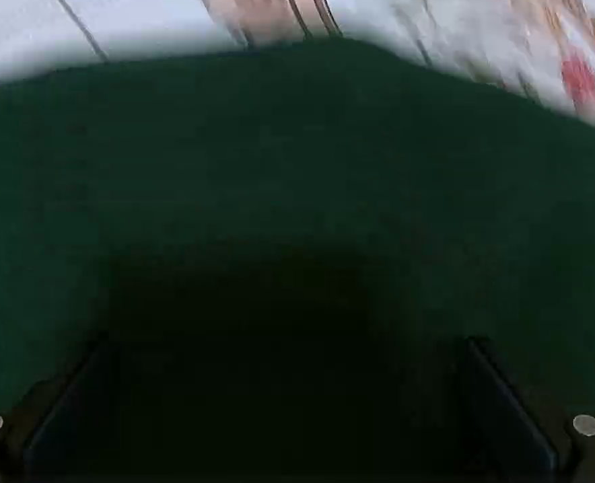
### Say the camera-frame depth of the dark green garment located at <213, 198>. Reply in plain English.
13.7 cm, roughly.

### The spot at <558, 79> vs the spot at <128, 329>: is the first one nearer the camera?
no

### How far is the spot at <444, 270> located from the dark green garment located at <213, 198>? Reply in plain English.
Roughly 8.4 cm.

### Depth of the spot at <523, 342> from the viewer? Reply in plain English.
Looks like 13.1 cm.

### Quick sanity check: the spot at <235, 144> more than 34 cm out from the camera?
no

